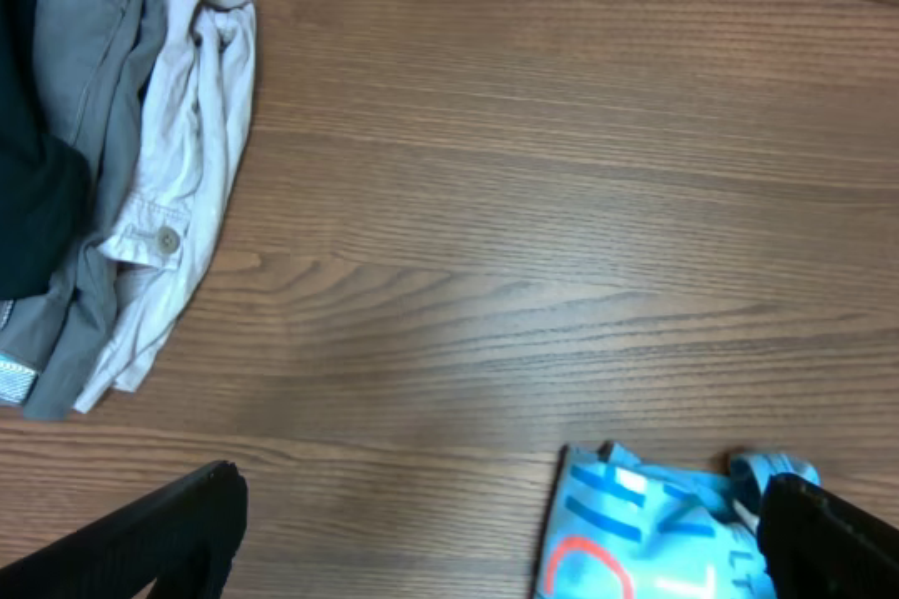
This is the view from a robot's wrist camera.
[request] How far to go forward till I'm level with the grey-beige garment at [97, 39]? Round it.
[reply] 25 centimetres
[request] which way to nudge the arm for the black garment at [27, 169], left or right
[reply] Left
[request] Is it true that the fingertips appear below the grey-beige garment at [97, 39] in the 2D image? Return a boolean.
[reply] True
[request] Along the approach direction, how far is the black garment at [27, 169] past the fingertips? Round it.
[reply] 19 centimetres
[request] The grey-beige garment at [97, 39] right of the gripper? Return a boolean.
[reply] False
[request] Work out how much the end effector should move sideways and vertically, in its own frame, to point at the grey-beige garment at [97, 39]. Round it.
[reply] Left: 22 centimetres / up: 7 centimetres
